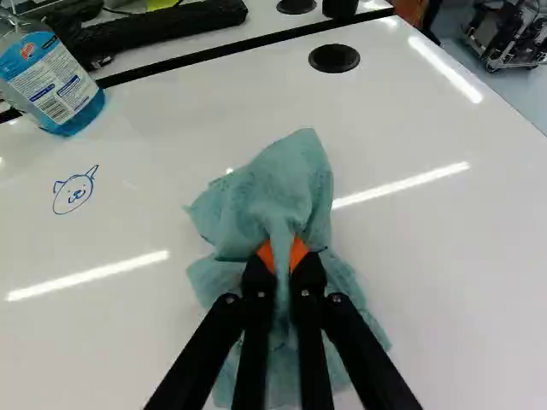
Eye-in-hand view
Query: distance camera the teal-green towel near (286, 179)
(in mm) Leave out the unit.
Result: 161
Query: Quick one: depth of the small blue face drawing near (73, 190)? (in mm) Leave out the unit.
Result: 269
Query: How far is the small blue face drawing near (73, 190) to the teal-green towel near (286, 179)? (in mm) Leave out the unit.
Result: 303
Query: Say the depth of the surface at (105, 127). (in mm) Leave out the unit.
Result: 319
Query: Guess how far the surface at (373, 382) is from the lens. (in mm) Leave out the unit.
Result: 84
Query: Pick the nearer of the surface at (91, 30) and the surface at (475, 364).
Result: surface at (475, 364)
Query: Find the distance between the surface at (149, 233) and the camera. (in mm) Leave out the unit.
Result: 234
